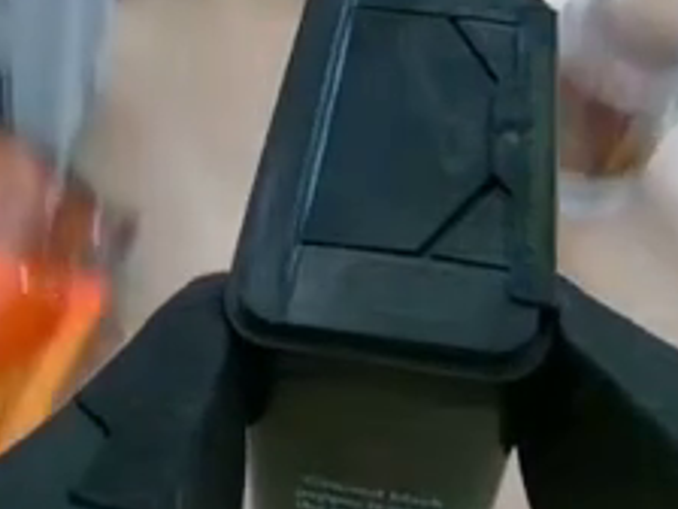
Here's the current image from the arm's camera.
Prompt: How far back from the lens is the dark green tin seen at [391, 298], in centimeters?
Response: 8.9

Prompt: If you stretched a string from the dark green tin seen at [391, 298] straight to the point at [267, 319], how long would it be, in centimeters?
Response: 1.1

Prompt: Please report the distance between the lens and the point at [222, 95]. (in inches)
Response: 10.8

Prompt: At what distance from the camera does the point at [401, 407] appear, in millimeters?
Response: 93

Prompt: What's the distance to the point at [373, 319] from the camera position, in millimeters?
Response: 88

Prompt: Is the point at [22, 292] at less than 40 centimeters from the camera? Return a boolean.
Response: True

